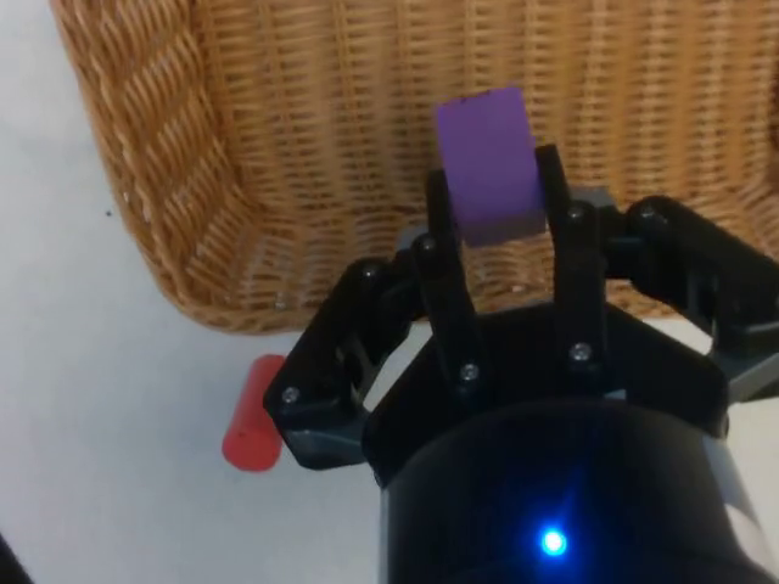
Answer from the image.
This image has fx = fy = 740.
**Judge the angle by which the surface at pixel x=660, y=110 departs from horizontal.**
1 degree.

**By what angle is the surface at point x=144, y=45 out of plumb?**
16 degrees.

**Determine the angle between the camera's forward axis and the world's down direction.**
31 degrees.

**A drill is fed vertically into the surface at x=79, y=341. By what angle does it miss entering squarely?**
0 degrees.

